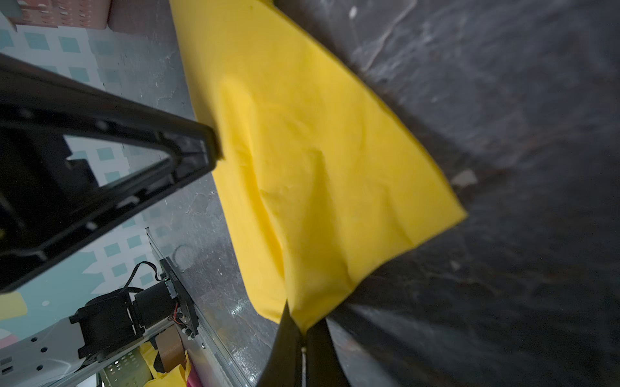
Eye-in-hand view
Prompt: Compared with the jaws, is the pink basket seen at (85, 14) on the left or the right?
Response: left

Prompt: From this vantage point, how far off is the pink basket (metres)? Round it.
Response: 0.24 m

Prompt: vertical distance from gripper axis to the pink basket (gripper frame) (metres)? Round it.
Response: 0.14 m up

